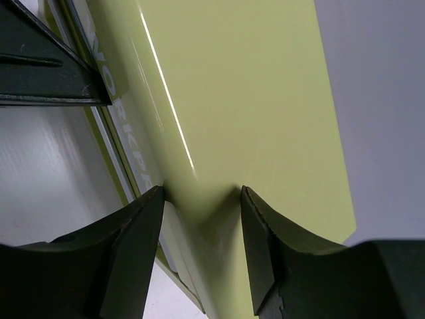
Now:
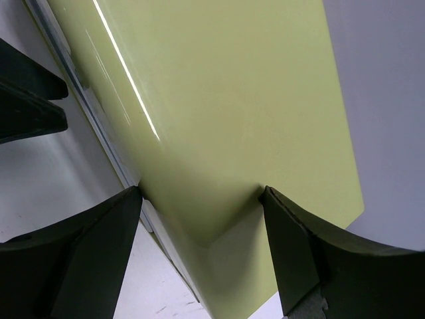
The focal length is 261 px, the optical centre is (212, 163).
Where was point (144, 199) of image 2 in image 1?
[165, 200]
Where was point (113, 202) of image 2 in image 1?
on the gripper
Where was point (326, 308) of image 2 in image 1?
on the gripper
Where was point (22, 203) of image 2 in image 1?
[21, 212]
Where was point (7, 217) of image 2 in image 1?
[4, 226]
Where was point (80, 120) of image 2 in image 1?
[87, 135]
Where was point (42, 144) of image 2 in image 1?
[48, 155]
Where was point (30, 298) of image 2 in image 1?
on the gripper
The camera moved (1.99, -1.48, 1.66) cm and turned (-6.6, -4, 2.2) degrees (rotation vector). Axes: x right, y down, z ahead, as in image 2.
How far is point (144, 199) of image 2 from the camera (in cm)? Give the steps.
Same point in image 1: (165, 200)
Lens distortion: small
With the camera's turn undone = (165, 200) rotated by (6.6, 4, -2.2) degrees = (185, 171)
Parallax in x = 185 − 144 = 41 px
Pixels from centre = 185 − 212 = -27 px
Depth = (focal length × move right − pixels from centre × move ahead) / parallax = (261 × 1.99 − (-27) × 1.66) / 41 = (519.39 − (-44.82)) / 41 = 564.21 / 41 = 13.8 cm
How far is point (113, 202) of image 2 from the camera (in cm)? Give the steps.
Same point in image 1: it moves with the camera, so can't triangulate
Depth by eye ≈ 11.5 cm
